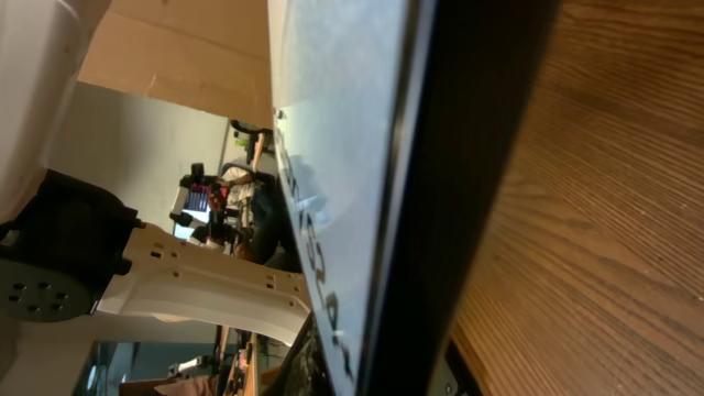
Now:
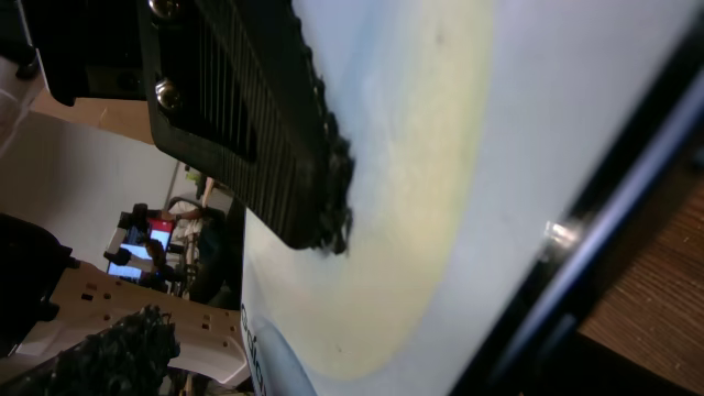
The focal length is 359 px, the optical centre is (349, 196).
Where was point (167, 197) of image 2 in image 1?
[220, 163]
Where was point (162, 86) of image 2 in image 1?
out of view
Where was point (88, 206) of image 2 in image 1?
[151, 174]
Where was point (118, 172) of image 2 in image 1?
[173, 141]
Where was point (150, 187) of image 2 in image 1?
[203, 154]
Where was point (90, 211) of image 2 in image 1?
[153, 179]
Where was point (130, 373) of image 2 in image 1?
on the gripper
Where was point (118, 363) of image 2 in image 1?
on the gripper
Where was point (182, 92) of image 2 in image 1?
out of view
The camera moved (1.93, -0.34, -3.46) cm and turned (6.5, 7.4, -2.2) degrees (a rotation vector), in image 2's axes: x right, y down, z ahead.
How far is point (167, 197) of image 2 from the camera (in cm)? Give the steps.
Same point in image 1: (220, 163)
Lens distortion: small
Without the rotation = (220, 163) rotated by (-6.5, -7.4, 2.2) degrees = (166, 197)
Parallax in x = 166 - 167 = -1 px, too small to triangulate
Depth: about 361.9 cm
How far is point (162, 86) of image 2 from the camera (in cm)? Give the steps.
Same point in image 1: out of view, so can't triangulate
Depth: about 8.4 cm
